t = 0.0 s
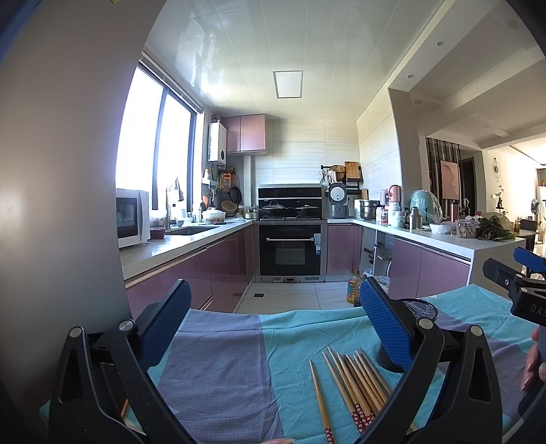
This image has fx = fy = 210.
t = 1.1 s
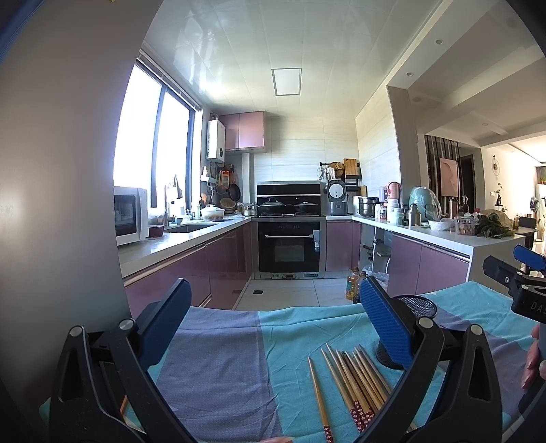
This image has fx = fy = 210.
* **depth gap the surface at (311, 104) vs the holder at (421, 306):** 2.23 m.
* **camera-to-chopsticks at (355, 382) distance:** 0.22 m.
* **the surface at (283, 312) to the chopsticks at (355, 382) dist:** 0.25 m.
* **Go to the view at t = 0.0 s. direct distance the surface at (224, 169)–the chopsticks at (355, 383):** 3.03 m.
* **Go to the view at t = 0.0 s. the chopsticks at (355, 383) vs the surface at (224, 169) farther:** The surface at (224, 169).
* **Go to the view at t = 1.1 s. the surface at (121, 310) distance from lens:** 0.37 m.
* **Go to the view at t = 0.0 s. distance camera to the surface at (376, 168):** 2.32 m.
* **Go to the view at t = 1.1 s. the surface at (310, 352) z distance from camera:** 0.30 m.
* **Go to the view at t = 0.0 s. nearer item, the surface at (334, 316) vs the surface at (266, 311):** The surface at (334, 316).
